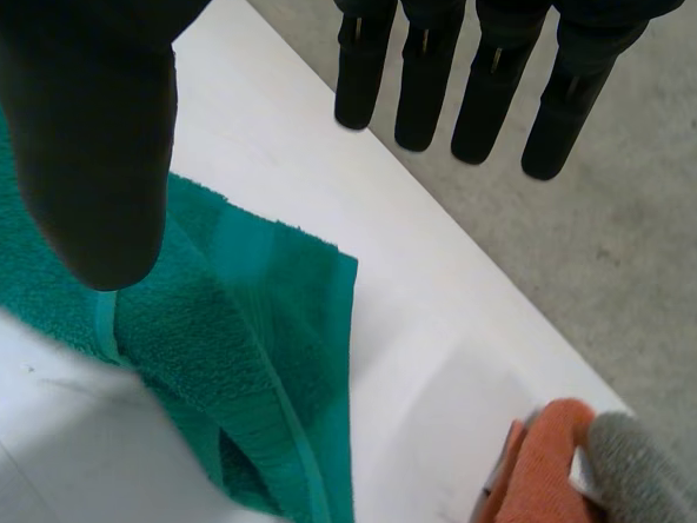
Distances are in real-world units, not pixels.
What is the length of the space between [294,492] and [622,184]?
49.1cm

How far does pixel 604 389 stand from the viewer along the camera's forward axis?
0.58 meters

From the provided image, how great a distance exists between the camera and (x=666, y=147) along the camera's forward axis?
485 mm

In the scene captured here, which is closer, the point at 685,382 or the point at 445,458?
the point at 445,458

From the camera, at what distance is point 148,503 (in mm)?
189

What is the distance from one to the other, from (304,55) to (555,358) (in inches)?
20.52

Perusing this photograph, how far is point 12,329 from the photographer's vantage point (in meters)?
0.20

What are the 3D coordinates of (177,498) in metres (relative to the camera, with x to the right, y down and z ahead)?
(-0.073, 0.101, 0.196)

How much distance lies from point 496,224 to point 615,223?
0.14m

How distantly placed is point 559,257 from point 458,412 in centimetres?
30.6

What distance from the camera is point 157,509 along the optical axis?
0.19 meters

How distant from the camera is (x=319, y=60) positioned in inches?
25.52

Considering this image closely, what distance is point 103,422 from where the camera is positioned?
0.642 feet

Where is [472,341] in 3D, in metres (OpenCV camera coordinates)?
(0.117, 0.075, 0.437)

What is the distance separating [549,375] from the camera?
0.50 metres

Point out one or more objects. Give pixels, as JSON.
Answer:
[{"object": "orange cloth", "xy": [545, 476]}, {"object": "grey cloth", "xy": [663, 476]}]

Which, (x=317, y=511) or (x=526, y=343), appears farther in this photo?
(x=526, y=343)

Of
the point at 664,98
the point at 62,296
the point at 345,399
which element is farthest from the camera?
the point at 664,98
